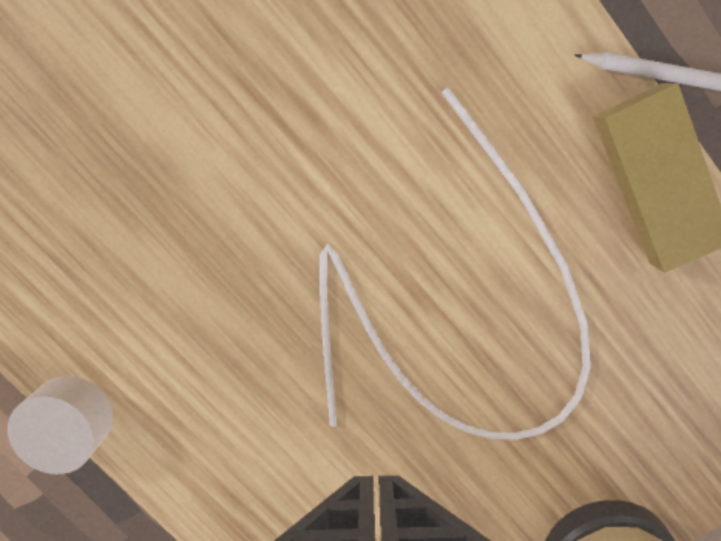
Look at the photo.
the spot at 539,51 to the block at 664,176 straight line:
3.9 inches
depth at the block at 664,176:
14.0 inches
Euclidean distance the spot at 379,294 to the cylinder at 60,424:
8.5 inches
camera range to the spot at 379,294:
15.8 inches
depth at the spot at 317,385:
16.5 inches
